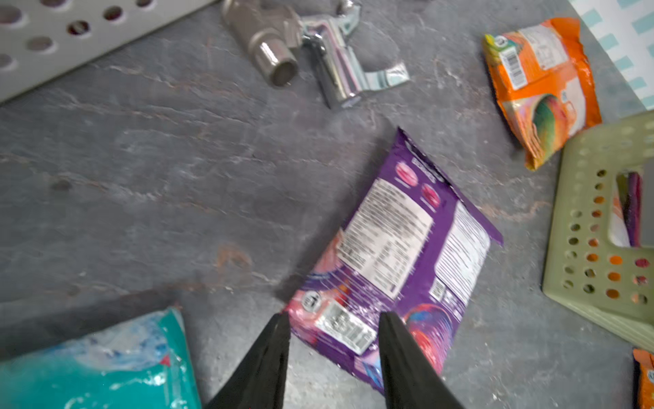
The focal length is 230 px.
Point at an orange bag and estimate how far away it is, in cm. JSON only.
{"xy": [539, 67], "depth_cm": 22.9}
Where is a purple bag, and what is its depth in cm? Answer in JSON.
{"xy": [403, 257], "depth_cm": 15.4}
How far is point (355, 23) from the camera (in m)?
0.167
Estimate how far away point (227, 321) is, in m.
0.135
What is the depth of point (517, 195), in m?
0.251
